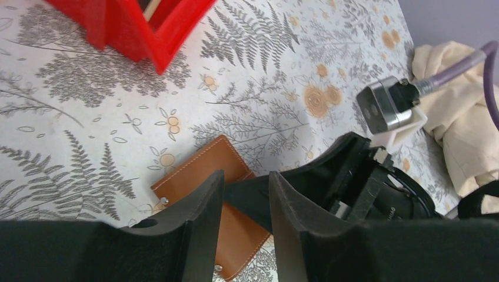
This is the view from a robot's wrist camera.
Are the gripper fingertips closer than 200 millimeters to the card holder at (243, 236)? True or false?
True.
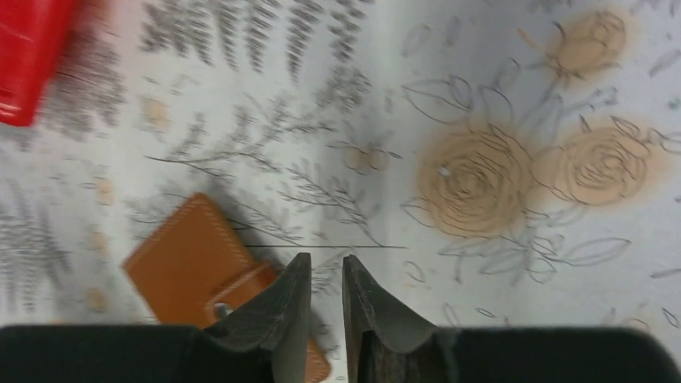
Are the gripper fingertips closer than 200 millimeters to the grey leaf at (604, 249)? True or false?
True.
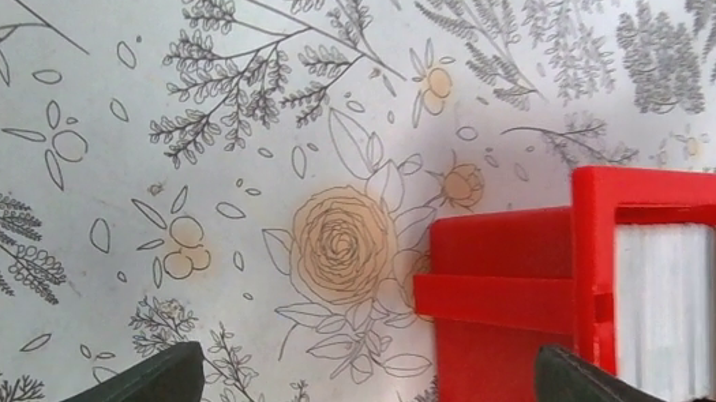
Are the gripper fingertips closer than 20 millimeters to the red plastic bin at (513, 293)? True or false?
False.
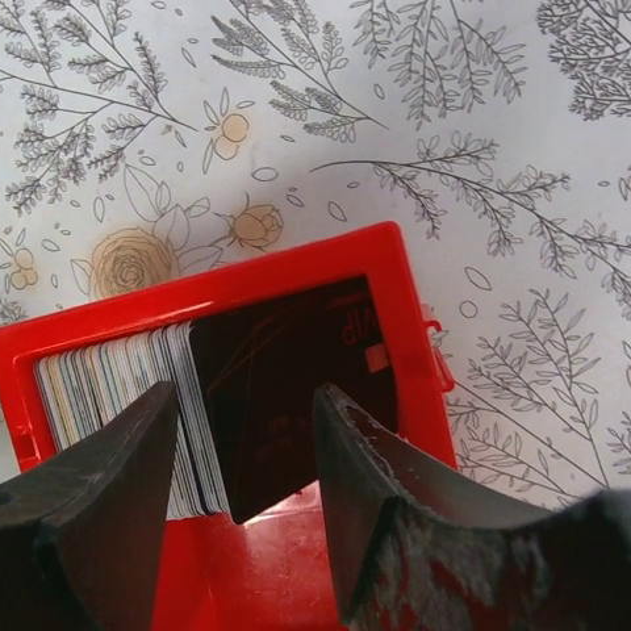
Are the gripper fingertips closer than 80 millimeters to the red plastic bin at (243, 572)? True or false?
False.
